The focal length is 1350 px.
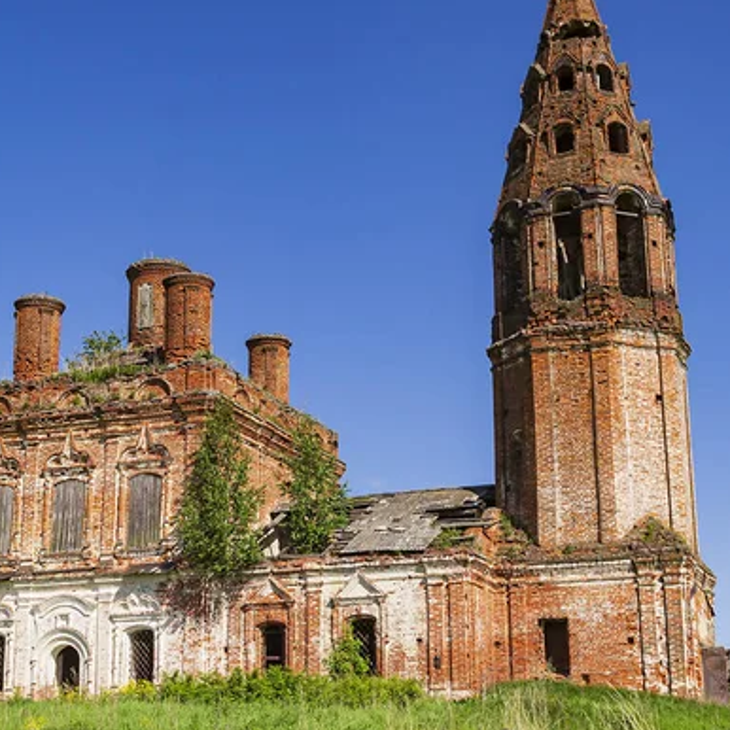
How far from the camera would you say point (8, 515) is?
32464mm

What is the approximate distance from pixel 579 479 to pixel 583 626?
10.2 ft

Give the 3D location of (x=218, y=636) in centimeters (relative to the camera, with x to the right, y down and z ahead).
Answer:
(-323, 597, 2969)

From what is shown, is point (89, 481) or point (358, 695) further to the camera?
point (89, 481)

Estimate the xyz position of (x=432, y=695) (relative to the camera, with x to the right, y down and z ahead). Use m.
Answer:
(1.33, 6.58, 27.16)

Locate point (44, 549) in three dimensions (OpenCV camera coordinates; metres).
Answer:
(-7.63, 4.39, 31.87)

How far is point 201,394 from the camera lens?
30947 mm

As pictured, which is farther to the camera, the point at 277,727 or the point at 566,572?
the point at 566,572

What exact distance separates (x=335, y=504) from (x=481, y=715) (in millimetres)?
14386

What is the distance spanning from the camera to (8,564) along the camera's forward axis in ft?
105

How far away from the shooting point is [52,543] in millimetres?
31910

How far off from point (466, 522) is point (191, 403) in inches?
270

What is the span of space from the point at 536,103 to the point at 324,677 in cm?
1516

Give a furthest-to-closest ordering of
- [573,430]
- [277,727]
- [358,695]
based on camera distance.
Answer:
[573,430] → [358,695] → [277,727]

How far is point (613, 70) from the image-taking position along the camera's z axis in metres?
33.4

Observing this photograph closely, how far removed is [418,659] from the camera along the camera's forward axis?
27.9 meters

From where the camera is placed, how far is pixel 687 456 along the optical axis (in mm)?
30002

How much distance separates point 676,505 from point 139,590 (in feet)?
39.4

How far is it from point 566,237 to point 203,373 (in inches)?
362

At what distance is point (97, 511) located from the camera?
104 feet

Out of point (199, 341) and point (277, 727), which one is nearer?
point (277, 727)

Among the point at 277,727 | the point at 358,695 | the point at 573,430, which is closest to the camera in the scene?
the point at 277,727

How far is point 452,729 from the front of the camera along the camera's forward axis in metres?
13.4
